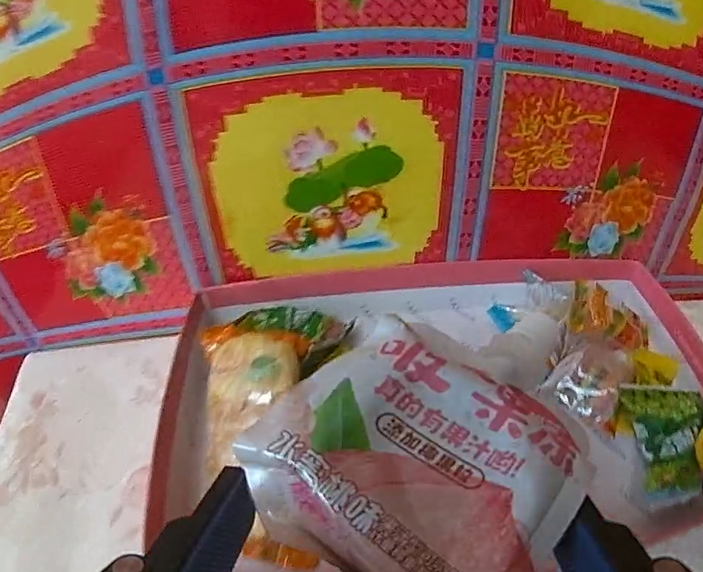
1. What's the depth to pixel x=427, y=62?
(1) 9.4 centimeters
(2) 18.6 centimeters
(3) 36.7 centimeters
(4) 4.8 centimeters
2
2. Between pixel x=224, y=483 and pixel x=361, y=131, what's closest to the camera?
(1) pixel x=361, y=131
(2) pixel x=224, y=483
2
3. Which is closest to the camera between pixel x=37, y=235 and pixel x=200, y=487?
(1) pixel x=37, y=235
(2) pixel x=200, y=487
2
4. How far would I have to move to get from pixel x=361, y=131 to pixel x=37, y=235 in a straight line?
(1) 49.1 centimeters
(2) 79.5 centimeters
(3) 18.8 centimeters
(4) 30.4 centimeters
3
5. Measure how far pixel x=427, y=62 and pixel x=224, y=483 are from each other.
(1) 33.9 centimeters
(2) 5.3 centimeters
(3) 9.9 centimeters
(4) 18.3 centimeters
4
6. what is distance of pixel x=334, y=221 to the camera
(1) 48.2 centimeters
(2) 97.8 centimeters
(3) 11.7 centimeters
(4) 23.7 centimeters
4
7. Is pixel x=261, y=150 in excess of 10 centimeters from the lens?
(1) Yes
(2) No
1
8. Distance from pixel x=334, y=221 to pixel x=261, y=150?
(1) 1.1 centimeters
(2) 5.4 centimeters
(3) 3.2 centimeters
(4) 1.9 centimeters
2
